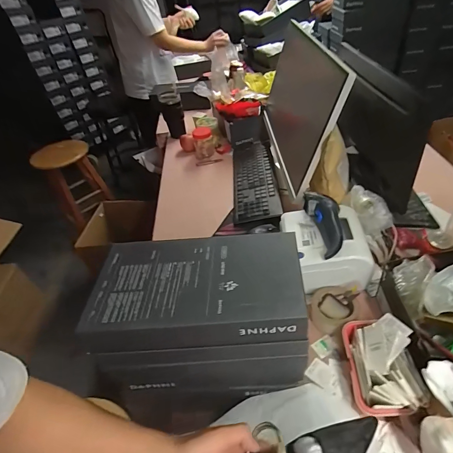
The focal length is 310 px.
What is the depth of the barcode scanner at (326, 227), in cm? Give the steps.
Endpoints: (306, 191), (334, 256)
Real size ≈ 15.7 cm
Apparent size = √((334 - 306)² + (256 - 191)²) = 71 px
Depth = focal length · real size / apparent size = 310 · 15.7 / 71 = 68.5 cm
